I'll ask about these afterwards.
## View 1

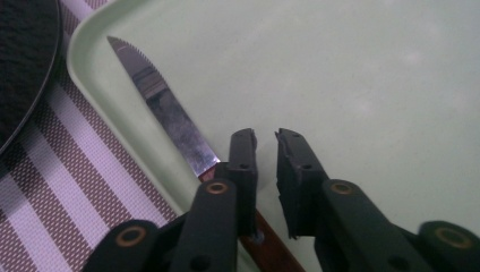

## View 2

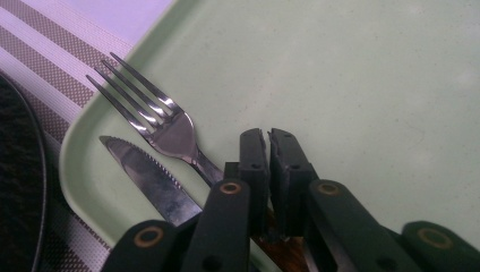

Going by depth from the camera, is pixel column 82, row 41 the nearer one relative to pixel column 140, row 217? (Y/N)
N
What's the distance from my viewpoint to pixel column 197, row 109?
128 mm
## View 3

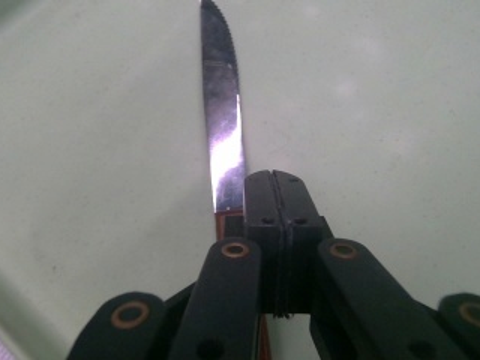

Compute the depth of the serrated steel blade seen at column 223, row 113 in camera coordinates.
138 mm
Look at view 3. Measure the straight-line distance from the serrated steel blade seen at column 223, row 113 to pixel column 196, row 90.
16 mm
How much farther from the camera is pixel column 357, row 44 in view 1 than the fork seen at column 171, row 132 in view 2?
22 mm
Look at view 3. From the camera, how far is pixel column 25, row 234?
123 mm
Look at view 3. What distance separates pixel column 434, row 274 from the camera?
120 mm
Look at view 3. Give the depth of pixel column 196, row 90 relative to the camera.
141 mm
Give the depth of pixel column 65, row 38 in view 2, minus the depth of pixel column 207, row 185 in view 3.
31 mm
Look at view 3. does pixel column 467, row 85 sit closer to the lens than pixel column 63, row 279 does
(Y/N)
N
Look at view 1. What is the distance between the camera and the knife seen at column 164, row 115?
133 mm
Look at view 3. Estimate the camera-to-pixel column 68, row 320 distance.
114 mm
